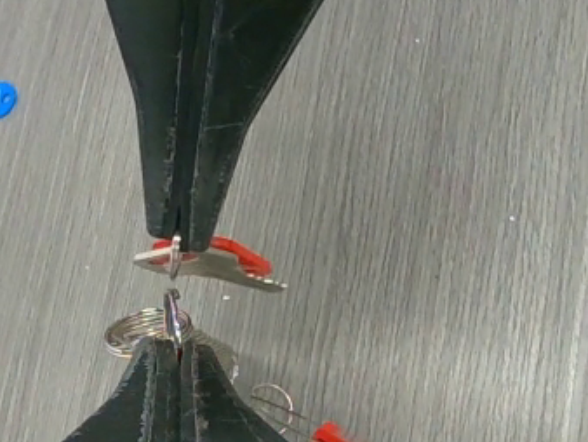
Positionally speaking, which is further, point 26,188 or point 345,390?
point 26,188

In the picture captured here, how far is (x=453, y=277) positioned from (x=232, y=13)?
0.206 meters

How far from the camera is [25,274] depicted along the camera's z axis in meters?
0.344

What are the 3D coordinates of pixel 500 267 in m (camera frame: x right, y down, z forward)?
(0.081, 0.019, 0.284)

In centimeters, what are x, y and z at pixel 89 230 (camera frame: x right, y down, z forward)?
(-10.5, 0.5, 34.2)

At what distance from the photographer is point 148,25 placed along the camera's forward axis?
107 millimetres

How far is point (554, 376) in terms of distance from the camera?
26.7cm

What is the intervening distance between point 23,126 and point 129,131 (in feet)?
0.232

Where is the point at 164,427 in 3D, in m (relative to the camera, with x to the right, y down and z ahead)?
(-0.018, 0.029, 0.092)

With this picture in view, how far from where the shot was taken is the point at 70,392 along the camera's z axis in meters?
0.317

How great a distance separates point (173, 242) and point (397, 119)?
7.45 inches

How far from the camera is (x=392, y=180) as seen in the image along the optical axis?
307 millimetres

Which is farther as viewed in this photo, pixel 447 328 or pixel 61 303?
pixel 61 303

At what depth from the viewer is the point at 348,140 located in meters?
0.318

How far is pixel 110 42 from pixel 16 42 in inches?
2.61

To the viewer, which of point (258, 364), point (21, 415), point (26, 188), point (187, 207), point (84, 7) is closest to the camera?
point (187, 207)

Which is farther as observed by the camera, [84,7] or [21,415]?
[84,7]

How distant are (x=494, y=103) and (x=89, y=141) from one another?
199 millimetres

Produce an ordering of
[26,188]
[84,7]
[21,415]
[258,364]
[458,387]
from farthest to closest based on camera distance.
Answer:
[84,7] → [26,188] → [21,415] → [258,364] → [458,387]

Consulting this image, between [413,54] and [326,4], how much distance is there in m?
0.052

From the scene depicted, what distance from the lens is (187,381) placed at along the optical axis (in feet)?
0.372

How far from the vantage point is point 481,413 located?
0.884ft

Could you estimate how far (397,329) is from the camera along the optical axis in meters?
0.287
